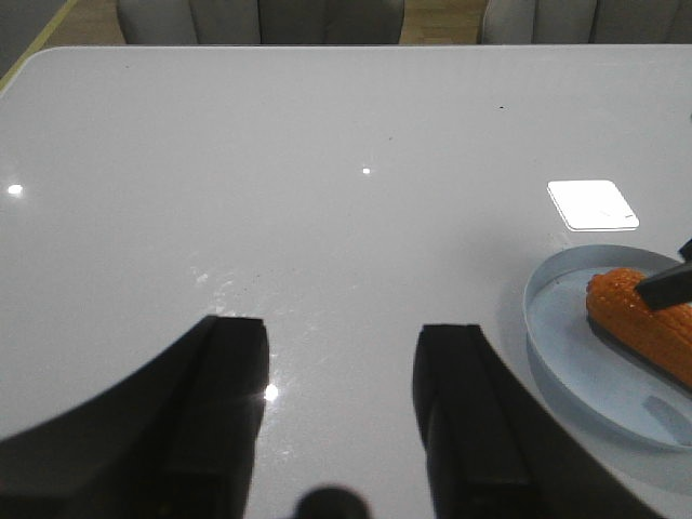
Of the plate at x=562, y=358 and the spot at x=75, y=211, the lower depth value goes to the plate at x=562, y=358.
Relative to the camera, the spot at x=455, y=362 sits at a depth of 4 inches.
The distance from the camera to the spot at x=466, y=129 is 25 inches.
The distance of the plate at x=562, y=358 from the spot at x=455, y=362 is about 13 inches.
The z-distance from the camera to the spot at x=533, y=21 is 37 inches.
Of the spot at x=495, y=119 and the spot at x=225, y=385, the one nearer the lens is the spot at x=225, y=385.
